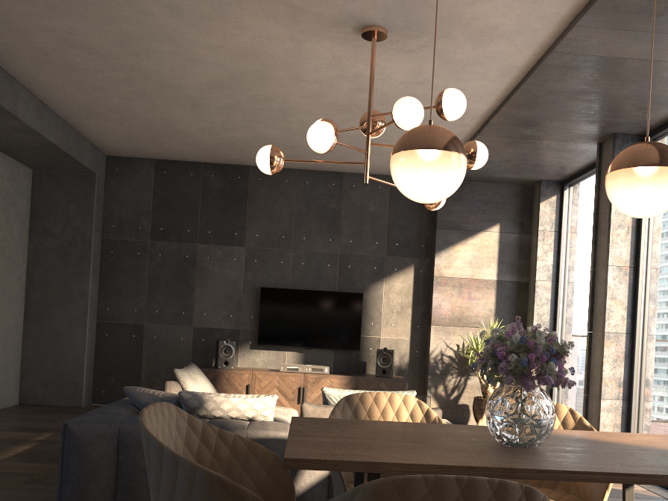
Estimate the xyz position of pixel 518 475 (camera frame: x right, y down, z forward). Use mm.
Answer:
(479, 582, 1648)

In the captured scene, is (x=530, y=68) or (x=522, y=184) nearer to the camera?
(x=530, y=68)

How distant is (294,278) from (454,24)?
4.47 m

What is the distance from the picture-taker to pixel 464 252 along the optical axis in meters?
8.14

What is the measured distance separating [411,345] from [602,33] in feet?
15.6

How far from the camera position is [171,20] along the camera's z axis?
4.53 metres

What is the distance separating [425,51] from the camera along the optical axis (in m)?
4.74

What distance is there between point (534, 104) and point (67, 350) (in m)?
5.77

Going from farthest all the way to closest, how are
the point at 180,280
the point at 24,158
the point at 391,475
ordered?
the point at 180,280 > the point at 24,158 > the point at 391,475

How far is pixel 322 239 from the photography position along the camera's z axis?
829 cm

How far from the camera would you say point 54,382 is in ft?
25.2

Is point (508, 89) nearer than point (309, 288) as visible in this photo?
Yes

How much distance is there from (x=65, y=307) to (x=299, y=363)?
9.31 ft

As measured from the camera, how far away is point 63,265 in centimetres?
784

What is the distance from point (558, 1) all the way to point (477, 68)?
1.04 m

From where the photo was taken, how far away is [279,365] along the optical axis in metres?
8.09

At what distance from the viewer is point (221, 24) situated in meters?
4.54

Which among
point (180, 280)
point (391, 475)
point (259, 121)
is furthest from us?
point (180, 280)

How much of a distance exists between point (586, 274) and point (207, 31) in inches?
183

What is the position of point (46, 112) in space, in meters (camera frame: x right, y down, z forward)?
(-2.72, -1.30, 6.49)

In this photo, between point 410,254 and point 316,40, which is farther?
point 410,254

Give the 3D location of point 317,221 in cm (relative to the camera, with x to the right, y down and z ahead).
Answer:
(-21, -36, 832)

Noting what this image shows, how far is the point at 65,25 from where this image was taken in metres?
4.73
